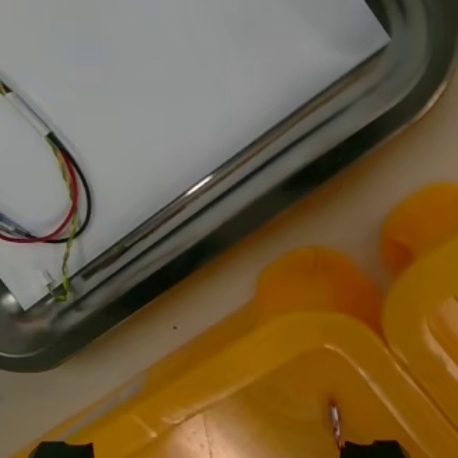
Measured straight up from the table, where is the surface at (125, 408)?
6.5 cm

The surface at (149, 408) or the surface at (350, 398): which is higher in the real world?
the surface at (149, 408)

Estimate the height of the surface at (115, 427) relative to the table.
6.8 cm

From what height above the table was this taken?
22.8 cm

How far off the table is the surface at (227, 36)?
0.0 cm

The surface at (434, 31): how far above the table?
3.1 cm

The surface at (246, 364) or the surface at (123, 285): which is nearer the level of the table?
the surface at (123, 285)

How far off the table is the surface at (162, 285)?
3.3 cm

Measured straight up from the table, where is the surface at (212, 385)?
6.8 cm

